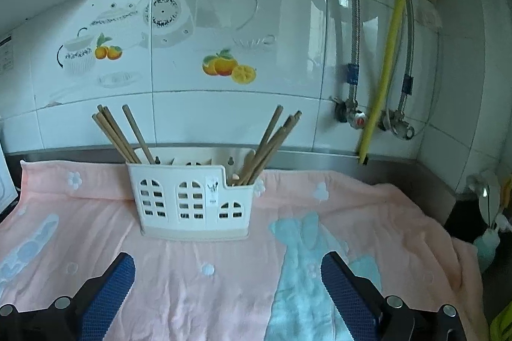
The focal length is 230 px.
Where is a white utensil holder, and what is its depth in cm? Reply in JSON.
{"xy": [184, 200], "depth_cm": 34.8}
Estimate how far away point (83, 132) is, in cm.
44.8
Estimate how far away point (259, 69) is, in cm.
38.6
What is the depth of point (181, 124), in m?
0.45
